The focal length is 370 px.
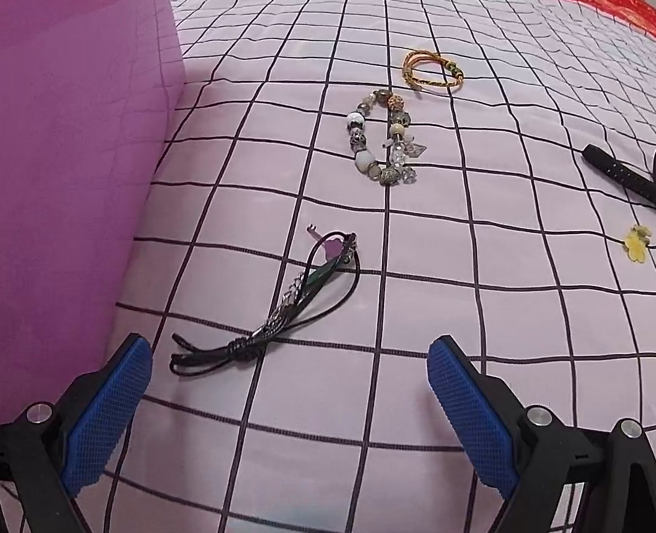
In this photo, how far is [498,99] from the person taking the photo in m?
0.24

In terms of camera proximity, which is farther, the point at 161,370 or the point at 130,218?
the point at 130,218

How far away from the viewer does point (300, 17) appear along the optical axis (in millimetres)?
325

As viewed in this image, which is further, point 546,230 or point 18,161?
point 546,230

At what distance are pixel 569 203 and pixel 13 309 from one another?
27.8 centimetres

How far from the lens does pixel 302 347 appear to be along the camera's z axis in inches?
5.96

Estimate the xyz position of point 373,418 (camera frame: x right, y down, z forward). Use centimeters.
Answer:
(1.9, 6.0, 13.7)

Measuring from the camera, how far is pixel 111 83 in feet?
0.44

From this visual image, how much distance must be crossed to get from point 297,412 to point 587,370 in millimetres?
136

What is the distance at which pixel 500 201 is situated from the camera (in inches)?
7.66

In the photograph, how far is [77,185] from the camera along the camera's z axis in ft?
0.38

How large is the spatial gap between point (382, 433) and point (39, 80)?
0.18m

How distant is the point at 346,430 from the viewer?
0.440 ft

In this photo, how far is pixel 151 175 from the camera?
19.5cm

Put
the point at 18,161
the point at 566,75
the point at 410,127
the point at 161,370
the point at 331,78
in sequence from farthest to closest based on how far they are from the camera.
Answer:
the point at 566,75 > the point at 331,78 > the point at 410,127 > the point at 161,370 > the point at 18,161

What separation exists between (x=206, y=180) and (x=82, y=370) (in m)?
0.12

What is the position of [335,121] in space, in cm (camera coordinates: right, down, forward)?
(0.6, -9.4, 22.7)

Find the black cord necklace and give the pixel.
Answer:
[285, 316]
